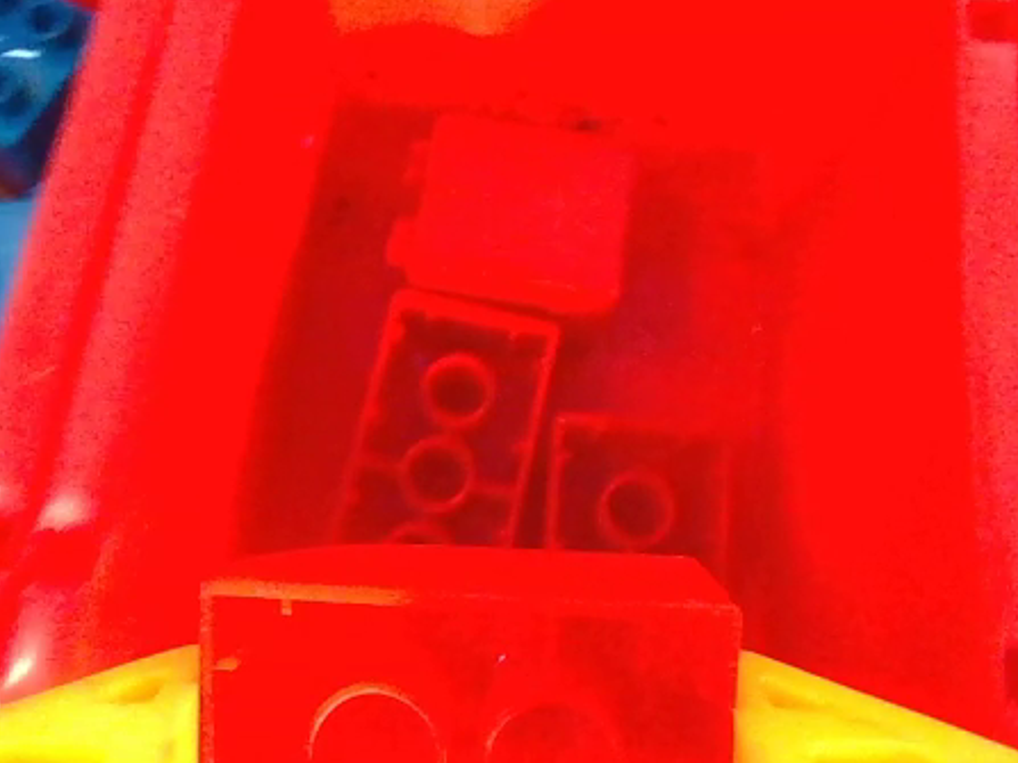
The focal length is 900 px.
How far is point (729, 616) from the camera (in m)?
0.076
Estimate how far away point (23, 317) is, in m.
0.112
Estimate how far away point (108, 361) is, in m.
0.110
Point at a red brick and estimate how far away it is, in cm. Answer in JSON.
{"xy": [468, 714], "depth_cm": 7.7}
